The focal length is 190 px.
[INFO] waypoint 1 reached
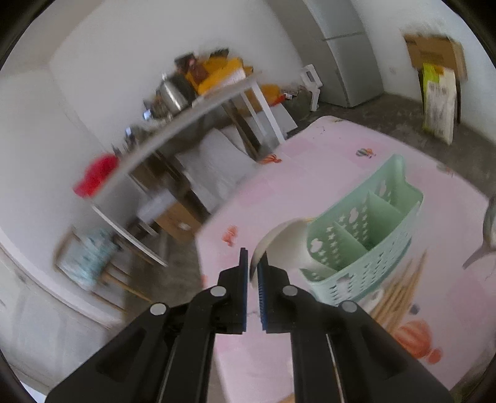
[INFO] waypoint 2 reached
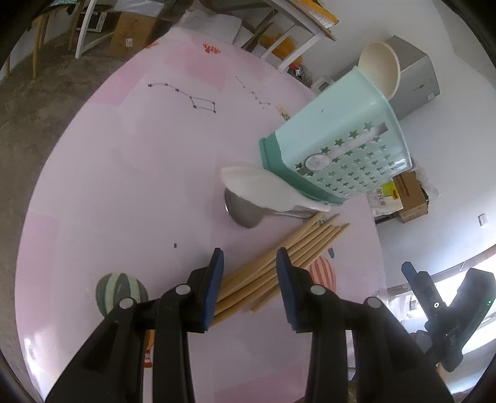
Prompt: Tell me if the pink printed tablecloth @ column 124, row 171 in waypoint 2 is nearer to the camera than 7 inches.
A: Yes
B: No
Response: A

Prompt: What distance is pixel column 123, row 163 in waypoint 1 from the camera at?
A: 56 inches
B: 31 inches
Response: B

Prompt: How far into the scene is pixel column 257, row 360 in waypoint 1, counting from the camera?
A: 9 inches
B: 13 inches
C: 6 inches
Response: A

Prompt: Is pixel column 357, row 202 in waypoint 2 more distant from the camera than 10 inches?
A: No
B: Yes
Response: B

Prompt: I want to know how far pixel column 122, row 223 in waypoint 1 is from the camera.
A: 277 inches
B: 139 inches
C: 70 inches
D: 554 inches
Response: C

